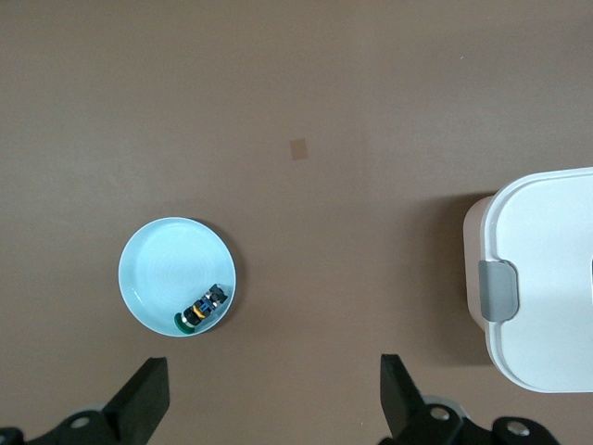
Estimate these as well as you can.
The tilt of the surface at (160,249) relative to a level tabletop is 2°.
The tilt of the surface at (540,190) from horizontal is 2°.
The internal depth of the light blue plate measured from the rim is 1.5 centimeters.
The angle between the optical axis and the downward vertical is 6°.
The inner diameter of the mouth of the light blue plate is 17.2 centimeters.
